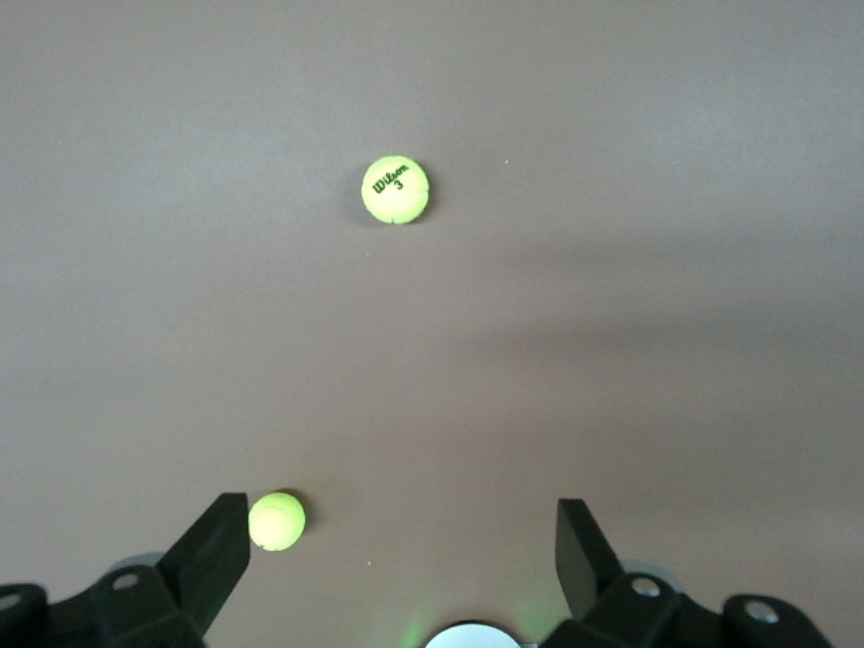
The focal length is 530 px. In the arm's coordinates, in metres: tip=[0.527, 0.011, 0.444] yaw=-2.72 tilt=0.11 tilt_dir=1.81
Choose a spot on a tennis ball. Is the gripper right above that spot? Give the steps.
Tennis ball: at (394, 189)
Spot straight below the gripper: (435, 306)
Error right in the image ≈ -0.036 m
Error up in the image ≈ 0.127 m
Image right, in the arm's axes = (cos(yaw), sin(yaw)) = (cos(-2.72), sin(-2.72)) = (-0.912, -0.409)
Image up, in the arm's axes = (-sin(yaw), cos(yaw)) = (0.409, -0.912)
Move = error right · image right + error up · image up = -0.036 · (-0.912, -0.409) + 0.127 · (0.409, -0.912) = (0.085, -0.101) m
Target = tip + move = (0.527, 0.011) + (0.085, -0.101) = (0.612, -0.090) m
Distance to move = √(0.085² + (-0.101)²) = 0.132 m
Lined up (within 0.02 m)? 0.132 ≥ 0.02, so no
